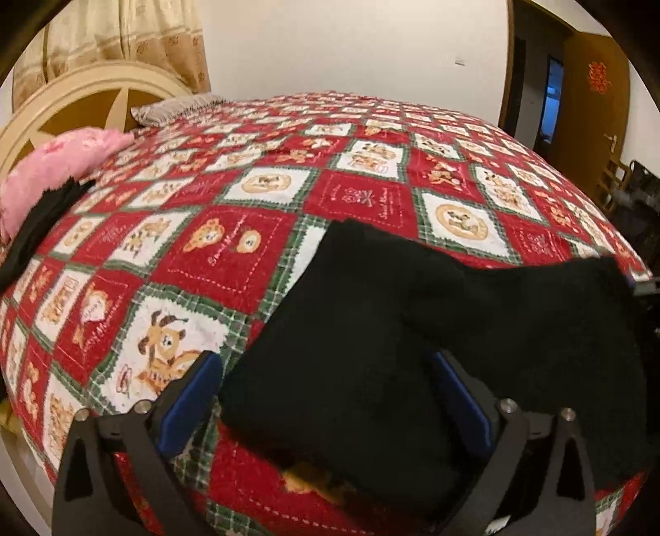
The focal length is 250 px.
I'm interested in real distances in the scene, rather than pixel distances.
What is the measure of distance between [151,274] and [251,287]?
0.277 feet

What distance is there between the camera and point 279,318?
4.59 inches

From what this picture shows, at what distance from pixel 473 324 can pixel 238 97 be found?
7.525 feet

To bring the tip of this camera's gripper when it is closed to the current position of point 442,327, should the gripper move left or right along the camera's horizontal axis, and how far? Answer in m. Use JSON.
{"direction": "right", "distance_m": 0.060}

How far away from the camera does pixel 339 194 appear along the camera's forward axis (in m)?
0.221

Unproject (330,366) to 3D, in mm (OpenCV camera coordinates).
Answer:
(3, 32, 92)

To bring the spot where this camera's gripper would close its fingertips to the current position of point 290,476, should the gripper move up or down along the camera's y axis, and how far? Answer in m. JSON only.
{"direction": "down", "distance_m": 0.044}

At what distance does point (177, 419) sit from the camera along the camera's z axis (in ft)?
0.204

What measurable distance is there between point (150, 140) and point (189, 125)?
148 mm

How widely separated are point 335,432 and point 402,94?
2.249 metres

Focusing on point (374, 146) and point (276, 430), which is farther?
point (374, 146)

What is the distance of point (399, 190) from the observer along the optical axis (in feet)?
0.766

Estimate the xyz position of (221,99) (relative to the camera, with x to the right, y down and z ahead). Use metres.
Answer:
(-0.637, -1.144, 1.191)

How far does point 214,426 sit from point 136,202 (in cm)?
30.7

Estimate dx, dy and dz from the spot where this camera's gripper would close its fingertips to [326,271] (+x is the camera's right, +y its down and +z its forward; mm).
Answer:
(2, -40, 2)

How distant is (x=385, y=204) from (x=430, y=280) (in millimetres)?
111

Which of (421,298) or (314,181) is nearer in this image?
(421,298)

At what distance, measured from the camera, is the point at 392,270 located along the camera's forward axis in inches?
5.05

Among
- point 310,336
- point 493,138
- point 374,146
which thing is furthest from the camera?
point 493,138

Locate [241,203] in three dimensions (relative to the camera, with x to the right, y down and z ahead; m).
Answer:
(-0.074, -0.070, 0.212)

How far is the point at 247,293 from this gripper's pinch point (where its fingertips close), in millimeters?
52

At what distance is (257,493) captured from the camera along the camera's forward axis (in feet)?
0.242

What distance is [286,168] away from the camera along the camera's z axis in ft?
0.883

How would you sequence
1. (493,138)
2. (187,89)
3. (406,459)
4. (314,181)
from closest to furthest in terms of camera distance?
(406,459)
(314,181)
(493,138)
(187,89)

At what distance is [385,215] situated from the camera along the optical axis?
19.9 centimetres

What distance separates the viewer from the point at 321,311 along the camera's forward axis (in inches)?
4.59

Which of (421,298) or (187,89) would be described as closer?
(421,298)
